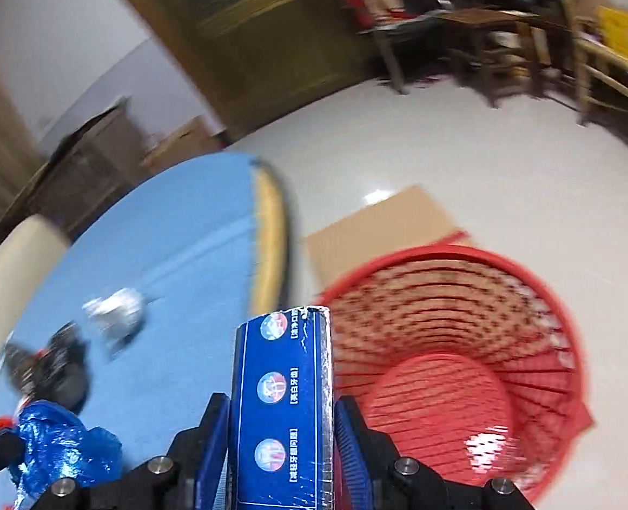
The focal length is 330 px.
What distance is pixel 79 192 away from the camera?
1.919 m

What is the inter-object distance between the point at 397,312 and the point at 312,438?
9.90 inches

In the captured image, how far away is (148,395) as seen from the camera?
9.51 inches

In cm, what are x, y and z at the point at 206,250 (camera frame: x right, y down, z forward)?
(-11.8, -0.7, 35.2)

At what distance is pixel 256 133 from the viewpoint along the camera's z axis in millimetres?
2581

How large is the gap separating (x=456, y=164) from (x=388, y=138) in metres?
0.475

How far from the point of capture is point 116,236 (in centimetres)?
56.7

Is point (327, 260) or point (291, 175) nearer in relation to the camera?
point (327, 260)

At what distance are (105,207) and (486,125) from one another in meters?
2.464

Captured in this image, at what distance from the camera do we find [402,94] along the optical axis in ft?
6.595

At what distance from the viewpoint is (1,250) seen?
733 mm

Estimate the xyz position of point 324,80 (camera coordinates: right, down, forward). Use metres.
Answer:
(0.122, -1.452, 2.472)

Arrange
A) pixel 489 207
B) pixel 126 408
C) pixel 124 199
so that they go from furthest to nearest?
pixel 489 207
pixel 124 199
pixel 126 408

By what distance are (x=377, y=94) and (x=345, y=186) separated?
1.085m

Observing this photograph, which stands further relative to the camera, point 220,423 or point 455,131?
point 455,131

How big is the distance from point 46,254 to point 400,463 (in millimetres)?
1233

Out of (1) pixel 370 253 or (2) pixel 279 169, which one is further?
(2) pixel 279 169

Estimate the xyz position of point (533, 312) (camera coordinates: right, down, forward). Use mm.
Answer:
(188, 39, 234)

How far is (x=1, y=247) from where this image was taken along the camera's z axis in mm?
748

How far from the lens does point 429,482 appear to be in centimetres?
6.1

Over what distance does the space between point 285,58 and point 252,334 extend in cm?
272.1

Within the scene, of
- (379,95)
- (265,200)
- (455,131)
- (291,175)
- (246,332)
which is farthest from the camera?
(379,95)

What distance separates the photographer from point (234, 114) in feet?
8.285
